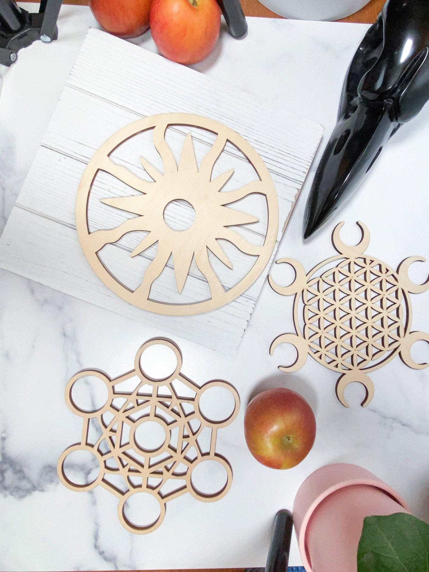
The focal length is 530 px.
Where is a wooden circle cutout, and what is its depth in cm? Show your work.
Position in the image: (171, 192)
Edge pixels: (103, 144), (254, 281)
Span in pixels = √((254 − 103)² + (281 − 144)²) = 204 px
Real span ≈ 21.8 cm
Distance = focal length × real span / span in pixels = 530 × 21.8 / 204 = 56.6 cm
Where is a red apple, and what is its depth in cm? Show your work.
Position in the image: (279, 428)
Edge pixels: (275, 388), (283, 468)
Span in pixels = √((283 − 275)² + (468 − 388)²) = 80 px
Real span ≈ 8.0 cm
Distance = focal length × real span / span in pixels = 530 × 8.0 / 80 = 53.0 cm
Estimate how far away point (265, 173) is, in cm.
56.9
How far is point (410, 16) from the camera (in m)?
0.495
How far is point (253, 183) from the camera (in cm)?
56.8
